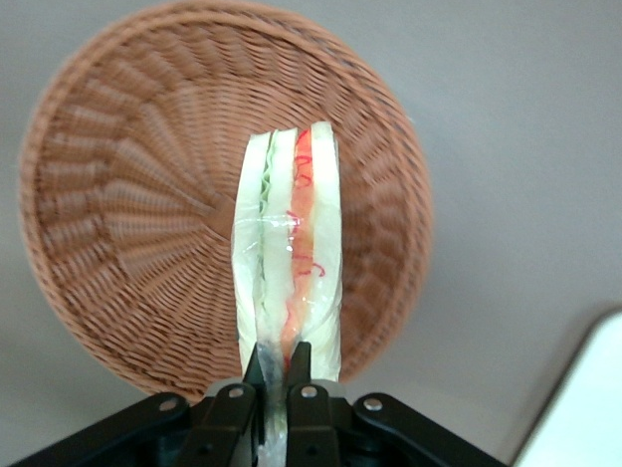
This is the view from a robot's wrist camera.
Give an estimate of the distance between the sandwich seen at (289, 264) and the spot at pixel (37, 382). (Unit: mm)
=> 357 millimetres
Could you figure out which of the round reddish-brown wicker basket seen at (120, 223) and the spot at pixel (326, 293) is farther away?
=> the round reddish-brown wicker basket seen at (120, 223)
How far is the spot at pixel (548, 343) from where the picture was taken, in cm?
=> 32.7 centimetres
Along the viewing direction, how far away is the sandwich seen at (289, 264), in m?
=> 0.163 metres
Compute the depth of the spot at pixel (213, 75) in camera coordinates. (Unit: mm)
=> 287 millimetres
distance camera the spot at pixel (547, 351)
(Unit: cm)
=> 32.9 centimetres
